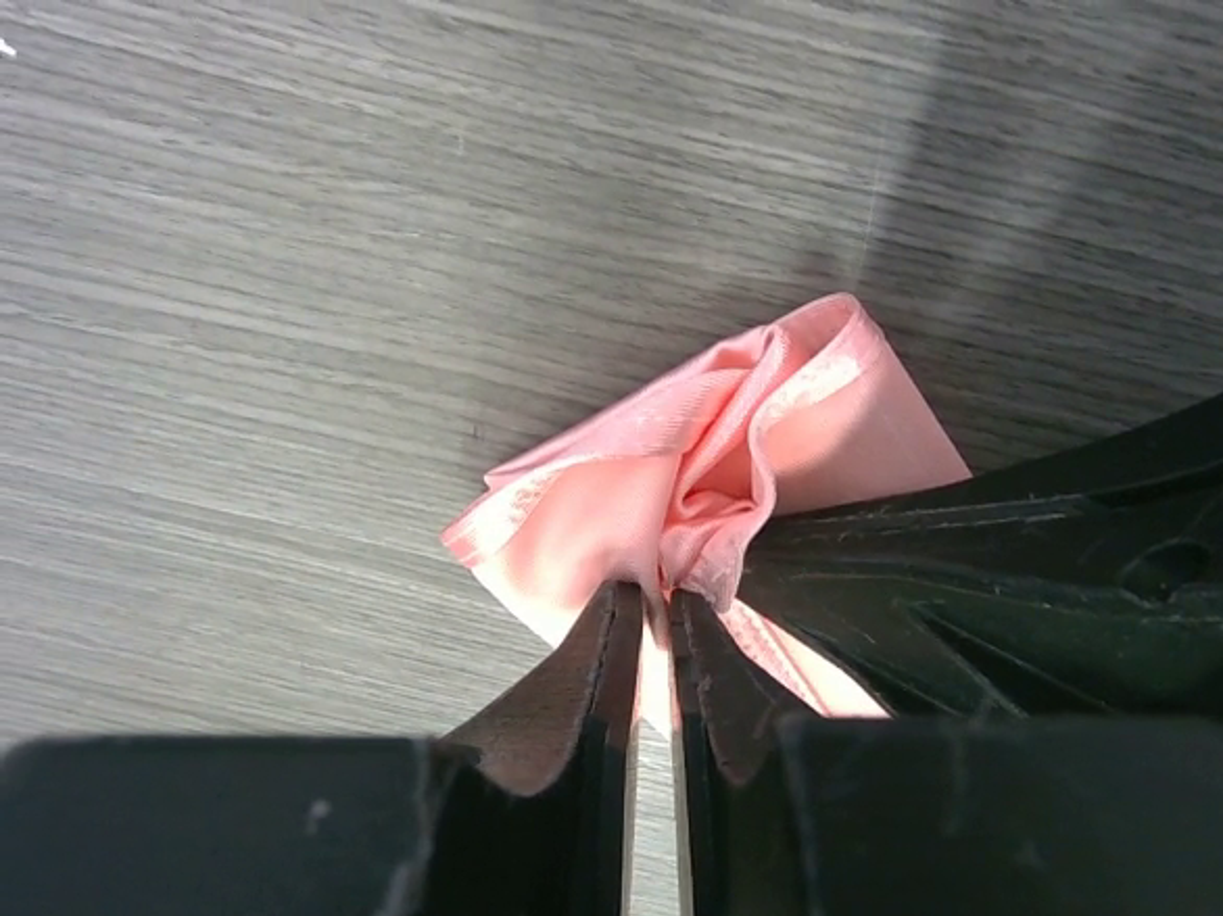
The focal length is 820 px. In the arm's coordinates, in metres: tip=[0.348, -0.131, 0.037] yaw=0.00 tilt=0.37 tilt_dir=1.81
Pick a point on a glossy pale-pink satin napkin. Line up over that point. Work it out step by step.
Glossy pale-pink satin napkin: at (800, 416)
Going straight down, the gripper lands at: (651, 605)
Error right in the picture ≈ 0.025 m
Error up in the picture ≈ 0.035 m
Picture right, in the arm's axes = (cos(yaw), sin(yaw)) = (cos(0.00), sin(0.00)) = (1.000, 0.000)
Picture up, in the arm's axes = (-sin(yaw), cos(yaw)) = (0.000, 1.000)
Move = error right * picture right + error up * picture up = 0.025 * (1.000, 0.000) + 0.035 * (0.000, 1.000) = (0.025, 0.035) m
New position = tip + move = (0.348, -0.131) + (0.025, 0.035) = (0.373, -0.096) m
Length of the move = sqrt(0.025^2 + 0.035^2) = 0.043 m
Lined up to begin with (within 0.02 m)? 0.043 >= 0.02, so no
